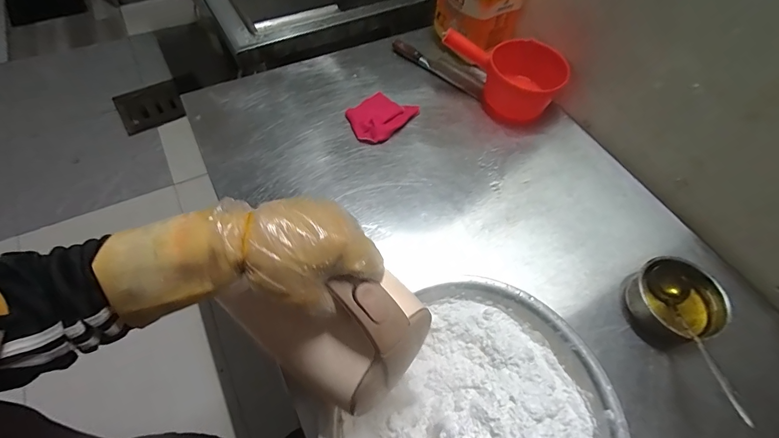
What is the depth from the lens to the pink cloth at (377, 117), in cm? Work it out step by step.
Edge pixels: (358, 140), (418, 105)
Actual size across the line of sight: about 15.8 cm
Size in pixels = sqrt((418 - 358)^2 + (140 - 105)^2) = 69 px
Focal length: about 370 px
Distance = focal length * actual size / size in pixels = 370 * 15.8 / 69 = 84.7 cm
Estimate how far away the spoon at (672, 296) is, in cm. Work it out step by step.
Edge pixels: (646, 274), (755, 427)
Actual size across the line of sight: about 29.5 cm
Size in pixels = sqrt((755 - 646)^2 + (427 - 274)^2) = 188 px
Distance = focal length * actual size / size in pixels = 370 * 29.5 / 188 = 58.1 cm
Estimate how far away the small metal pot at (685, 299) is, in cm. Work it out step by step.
Edge pixels: (624, 302), (730, 302)
Actual size across the line of sight: about 17.7 cm
Size in pixels = 730 - 624 = 106 px
Distance = focal length * actual size / size in pixels = 370 * 17.7 / 106 = 61.8 cm
